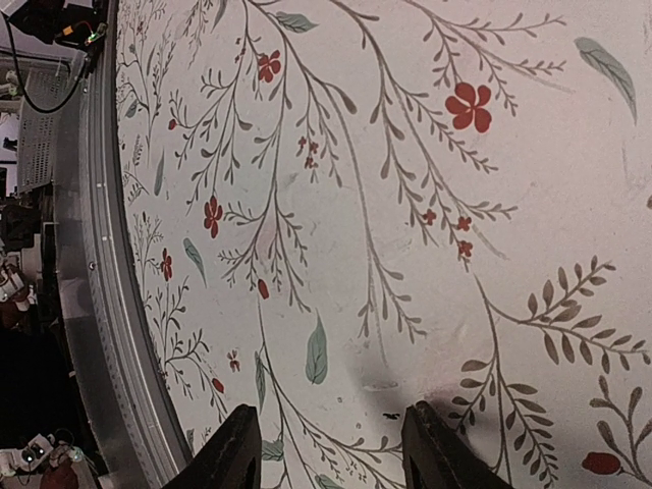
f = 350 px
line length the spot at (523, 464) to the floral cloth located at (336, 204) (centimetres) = 10
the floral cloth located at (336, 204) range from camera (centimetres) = 11
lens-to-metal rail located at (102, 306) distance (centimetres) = 30
